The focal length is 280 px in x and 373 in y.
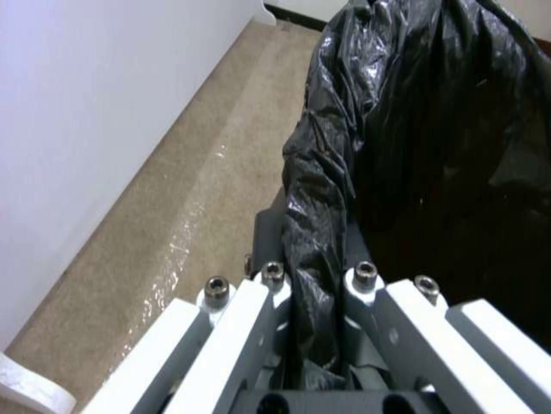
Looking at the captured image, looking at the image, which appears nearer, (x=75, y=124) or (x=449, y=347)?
(x=449, y=347)

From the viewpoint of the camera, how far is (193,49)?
924 millimetres

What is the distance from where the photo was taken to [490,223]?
0.607 ft

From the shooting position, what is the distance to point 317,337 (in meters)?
0.091

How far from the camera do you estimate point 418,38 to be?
15.2 centimetres

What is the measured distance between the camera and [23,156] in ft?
1.371

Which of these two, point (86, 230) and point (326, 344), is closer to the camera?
point (326, 344)

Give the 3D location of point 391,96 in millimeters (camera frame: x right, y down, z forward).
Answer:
(62, -44, 153)

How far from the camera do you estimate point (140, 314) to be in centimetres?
56.1

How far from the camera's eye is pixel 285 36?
5.028ft

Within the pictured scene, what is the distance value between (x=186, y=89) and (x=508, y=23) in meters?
0.917

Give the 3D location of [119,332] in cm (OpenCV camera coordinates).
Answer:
(-30.4, 18.2, 53.6)

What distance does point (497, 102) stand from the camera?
0.163 metres

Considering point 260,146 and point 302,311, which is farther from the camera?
point 260,146

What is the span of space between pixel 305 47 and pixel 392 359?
1.551 metres

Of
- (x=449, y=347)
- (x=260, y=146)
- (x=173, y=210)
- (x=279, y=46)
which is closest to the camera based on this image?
(x=449, y=347)

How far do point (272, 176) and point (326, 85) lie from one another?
73.8 cm

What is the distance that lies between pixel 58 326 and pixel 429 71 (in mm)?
654

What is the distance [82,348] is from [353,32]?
59.9cm

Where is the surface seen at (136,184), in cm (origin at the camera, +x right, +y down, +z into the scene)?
(-37.9, -4.2, 75.1)

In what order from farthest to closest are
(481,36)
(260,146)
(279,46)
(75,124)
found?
1. (279,46)
2. (260,146)
3. (75,124)
4. (481,36)

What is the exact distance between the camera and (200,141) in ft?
2.962

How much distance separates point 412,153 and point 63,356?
0.608m
